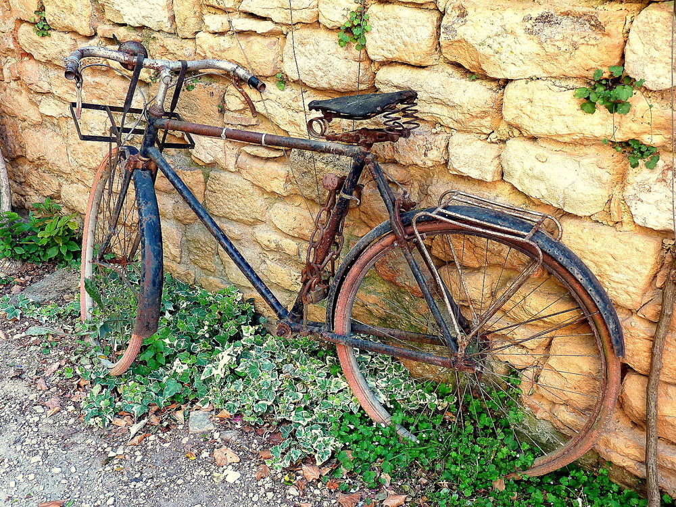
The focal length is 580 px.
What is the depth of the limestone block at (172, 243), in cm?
344.1
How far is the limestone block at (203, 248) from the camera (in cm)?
336.7
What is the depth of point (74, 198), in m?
3.920
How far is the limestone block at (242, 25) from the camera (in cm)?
275.2
